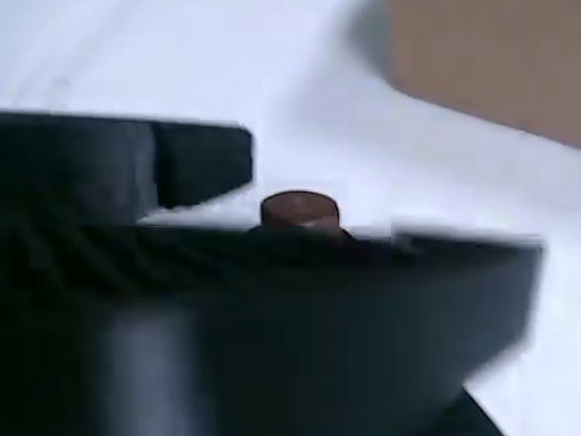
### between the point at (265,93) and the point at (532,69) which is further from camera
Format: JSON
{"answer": "point at (265,93)"}

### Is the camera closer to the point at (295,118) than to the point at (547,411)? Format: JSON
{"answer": false}

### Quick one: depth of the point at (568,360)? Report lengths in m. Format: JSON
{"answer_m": 0.174}

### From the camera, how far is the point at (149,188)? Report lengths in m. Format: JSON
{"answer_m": 0.100}

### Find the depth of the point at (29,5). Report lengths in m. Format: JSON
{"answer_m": 0.347}

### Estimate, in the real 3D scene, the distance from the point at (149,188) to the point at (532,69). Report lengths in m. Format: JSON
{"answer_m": 0.143}

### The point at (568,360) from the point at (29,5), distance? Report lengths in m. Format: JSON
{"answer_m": 0.329}

